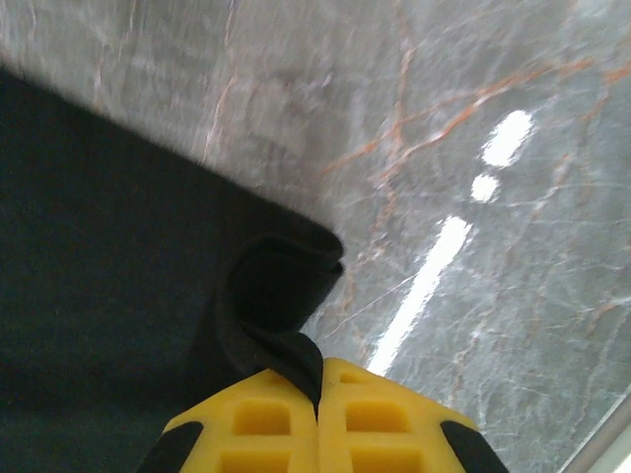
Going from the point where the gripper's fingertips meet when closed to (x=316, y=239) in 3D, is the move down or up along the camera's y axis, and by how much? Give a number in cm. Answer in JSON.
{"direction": "up", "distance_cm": 3.3}

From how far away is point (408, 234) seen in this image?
14.1cm

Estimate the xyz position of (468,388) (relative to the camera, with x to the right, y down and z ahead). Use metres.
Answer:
(0.063, 0.066, 0.162)

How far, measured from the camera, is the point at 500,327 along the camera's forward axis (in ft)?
0.500

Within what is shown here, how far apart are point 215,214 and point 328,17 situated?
76 mm

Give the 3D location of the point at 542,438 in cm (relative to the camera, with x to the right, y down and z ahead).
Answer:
(9.9, 9.1, 17.0)

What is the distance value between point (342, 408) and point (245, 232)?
0.086 meters

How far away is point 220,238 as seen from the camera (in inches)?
5.64

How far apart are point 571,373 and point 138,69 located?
0.201 metres

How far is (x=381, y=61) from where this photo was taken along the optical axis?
12.3 centimetres

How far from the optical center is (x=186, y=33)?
0.399ft

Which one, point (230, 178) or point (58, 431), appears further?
point (58, 431)

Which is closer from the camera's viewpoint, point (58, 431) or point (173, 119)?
point (173, 119)

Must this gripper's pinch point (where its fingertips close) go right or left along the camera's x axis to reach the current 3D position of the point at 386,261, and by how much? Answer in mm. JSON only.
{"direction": "right", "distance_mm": 25}

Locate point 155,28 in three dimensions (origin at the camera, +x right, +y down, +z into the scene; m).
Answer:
(-0.052, -0.065, 0.121)

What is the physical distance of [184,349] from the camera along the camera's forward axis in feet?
0.517

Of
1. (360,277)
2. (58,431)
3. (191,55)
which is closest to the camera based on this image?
(191,55)

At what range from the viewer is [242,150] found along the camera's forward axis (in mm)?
133

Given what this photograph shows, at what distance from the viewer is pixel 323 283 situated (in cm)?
14.6

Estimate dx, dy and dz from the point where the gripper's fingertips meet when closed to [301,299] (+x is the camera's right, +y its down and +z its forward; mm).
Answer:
(-7, -10, 54)

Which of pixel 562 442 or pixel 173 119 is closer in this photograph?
pixel 173 119

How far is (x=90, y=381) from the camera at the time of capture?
16.0cm

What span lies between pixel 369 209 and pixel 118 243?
0.310 feet

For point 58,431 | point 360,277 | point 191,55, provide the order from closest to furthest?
point 191,55 → point 360,277 → point 58,431

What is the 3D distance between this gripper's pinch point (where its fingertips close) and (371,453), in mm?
36

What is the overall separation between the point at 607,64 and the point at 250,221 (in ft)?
0.420

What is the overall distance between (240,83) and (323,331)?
9.7 centimetres
